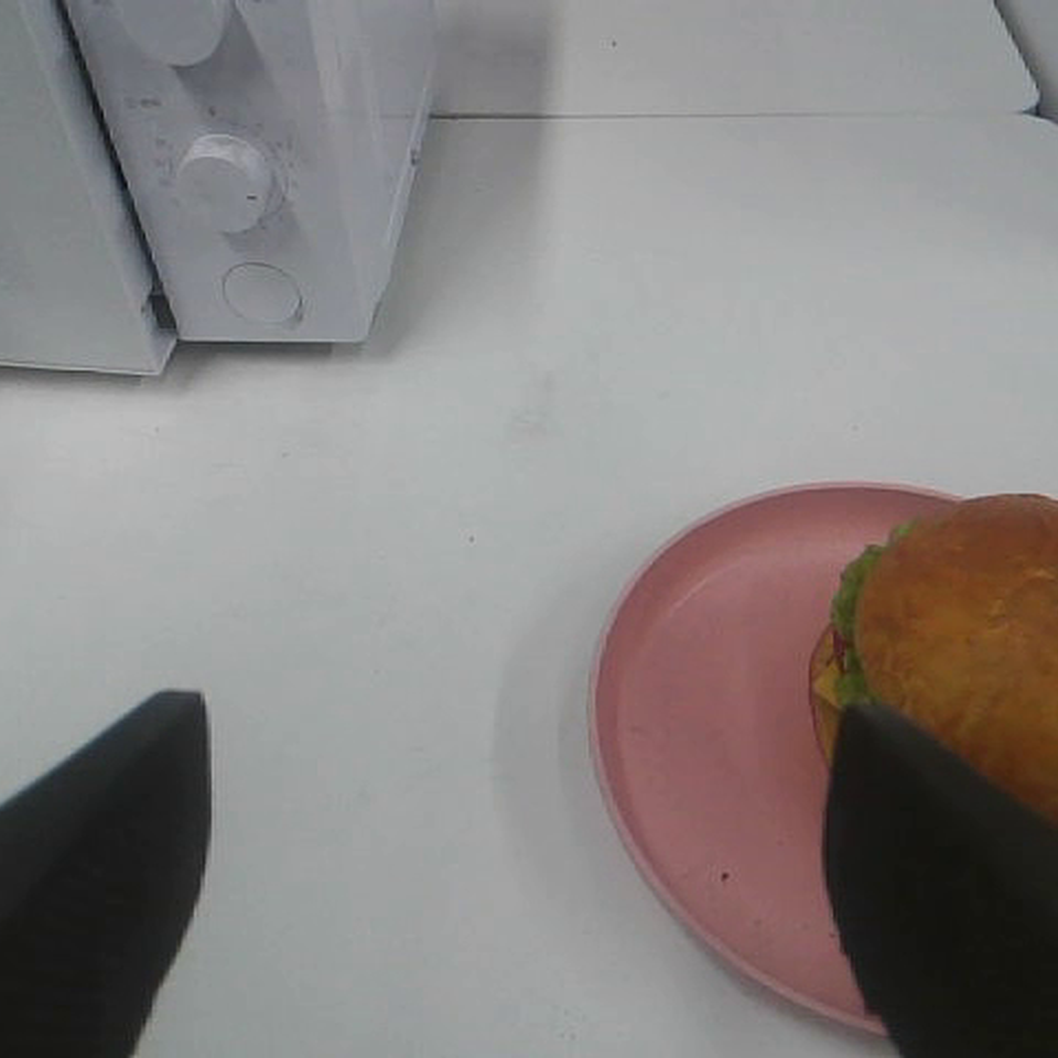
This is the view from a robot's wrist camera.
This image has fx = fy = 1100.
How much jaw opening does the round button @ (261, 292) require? 33 millimeters
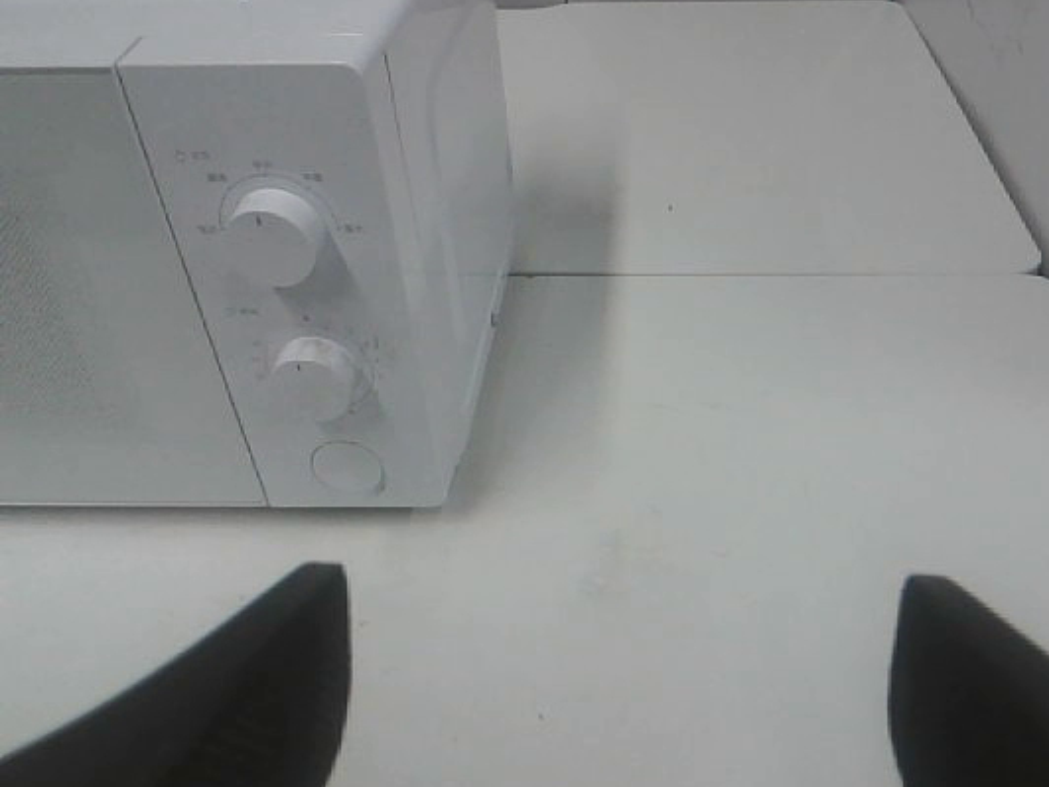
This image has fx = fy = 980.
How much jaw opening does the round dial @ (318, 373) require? 39 millimeters
